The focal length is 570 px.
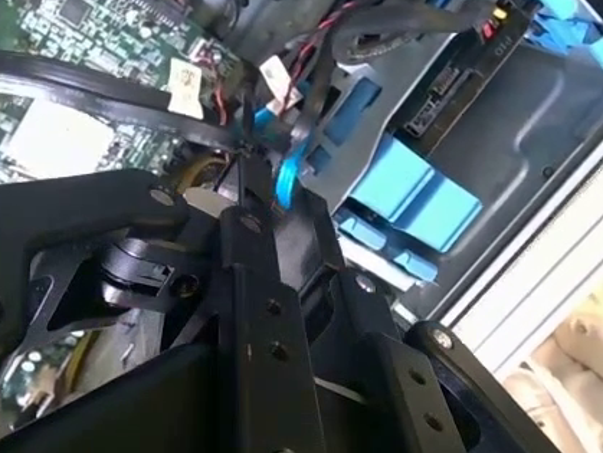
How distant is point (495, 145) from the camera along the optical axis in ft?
0.873

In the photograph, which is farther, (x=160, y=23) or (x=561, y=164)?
(x=160, y=23)

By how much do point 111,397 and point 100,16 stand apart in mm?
256

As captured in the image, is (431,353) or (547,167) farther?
(547,167)

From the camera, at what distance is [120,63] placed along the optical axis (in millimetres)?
292

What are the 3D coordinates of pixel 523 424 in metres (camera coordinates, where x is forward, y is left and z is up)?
(0.101, -0.038, -0.034)

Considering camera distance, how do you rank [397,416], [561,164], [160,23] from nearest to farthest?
1. [397,416]
2. [561,164]
3. [160,23]

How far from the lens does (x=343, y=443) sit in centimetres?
8.1

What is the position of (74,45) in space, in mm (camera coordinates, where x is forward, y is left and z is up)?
(281, 116, 93)

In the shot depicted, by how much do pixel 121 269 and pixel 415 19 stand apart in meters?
0.114

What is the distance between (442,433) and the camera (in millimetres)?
82

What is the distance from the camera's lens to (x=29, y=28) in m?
0.270

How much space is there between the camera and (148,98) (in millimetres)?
173

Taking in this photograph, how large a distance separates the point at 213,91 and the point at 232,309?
243 mm

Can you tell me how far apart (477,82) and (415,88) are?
2.2 cm

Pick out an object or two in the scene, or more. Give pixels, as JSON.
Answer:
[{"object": "blue wire", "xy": [287, 164]}]

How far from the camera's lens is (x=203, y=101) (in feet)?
1.017

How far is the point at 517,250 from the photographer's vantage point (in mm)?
233
